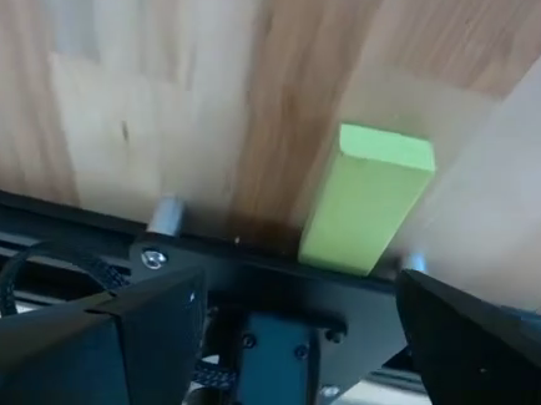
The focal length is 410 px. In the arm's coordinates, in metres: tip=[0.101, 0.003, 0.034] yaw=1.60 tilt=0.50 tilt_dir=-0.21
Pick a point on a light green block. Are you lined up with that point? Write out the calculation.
Light green block: at (379, 172)
Where the gripper would land: (313, 164)
Error right in the image: about 0.022 m
Error up in the image: about 0.007 m
Image right, in the arm's axes = (cos(yaw), sin(yaw)) = (cos(1.60), sin(1.60)) = (-0.029, 1.000)
Image up, in the arm's axes = (-sin(yaw), cos(yaw)) = (-1.000, -0.029)
Move = error right * image right + error up * image up = 0.022 * (-0.029, 1.000) + 0.007 * (-1.000, -0.029) = (-0.008, 0.022) m
New position = tip + move = (0.101, 0.003) + (-0.008, 0.022) = (0.093, 0.025) m
Length of the move = sqrt((-0.008)^2 + 0.022^2) = 0.023 m
Lined up (within 0.02 m)? 0.023 >= 0.02, so no
